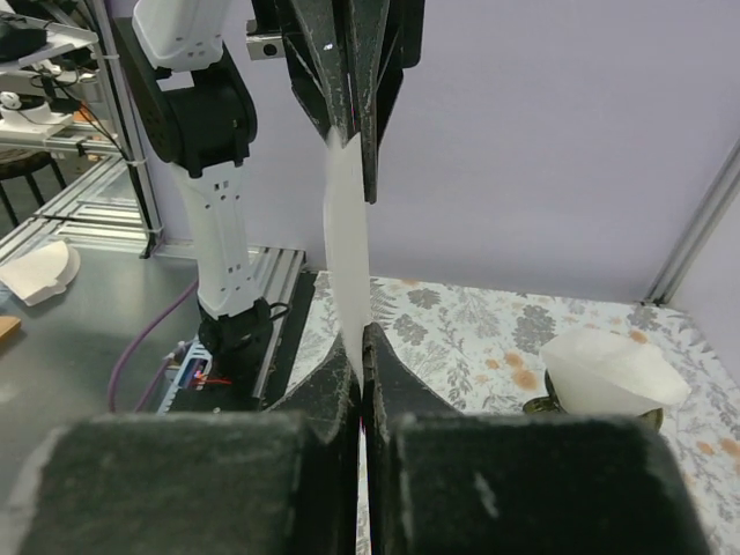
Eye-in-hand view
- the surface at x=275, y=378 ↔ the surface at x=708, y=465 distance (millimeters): 607
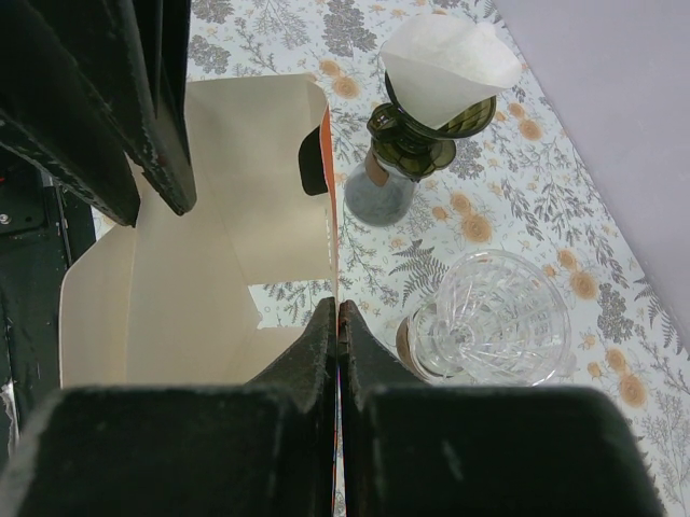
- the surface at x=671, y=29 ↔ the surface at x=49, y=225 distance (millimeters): 774
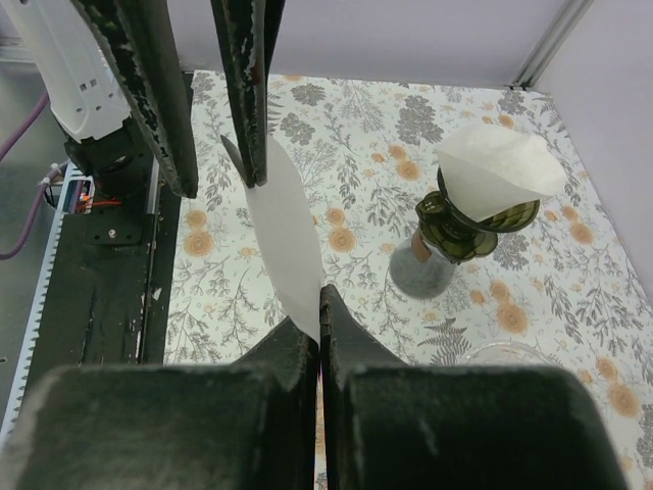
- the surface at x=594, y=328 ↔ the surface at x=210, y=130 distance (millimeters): 658
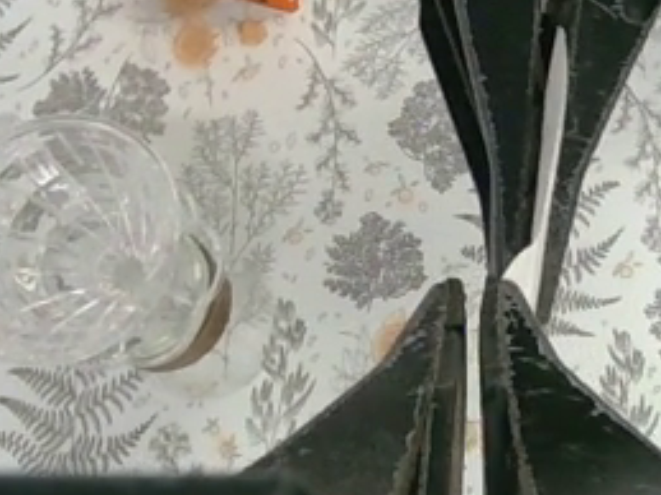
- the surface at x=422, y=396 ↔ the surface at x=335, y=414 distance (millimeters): 9
